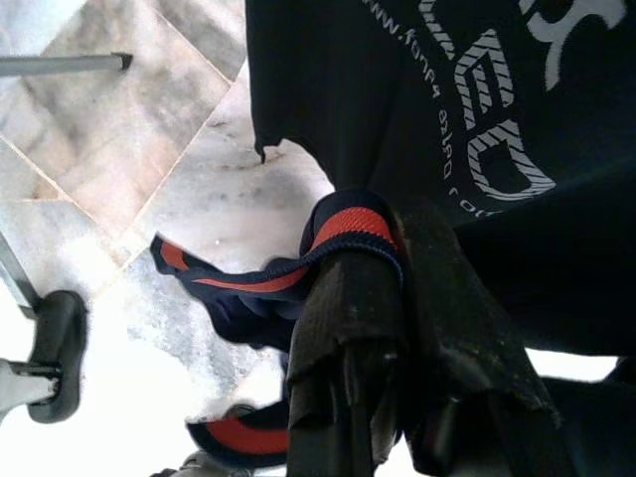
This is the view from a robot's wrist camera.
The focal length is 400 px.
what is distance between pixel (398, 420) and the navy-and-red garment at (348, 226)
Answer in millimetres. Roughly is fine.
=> 33 millimetres.
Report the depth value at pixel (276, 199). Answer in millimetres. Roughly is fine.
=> 696 millimetres.
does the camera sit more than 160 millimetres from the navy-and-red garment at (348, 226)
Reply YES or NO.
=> NO.
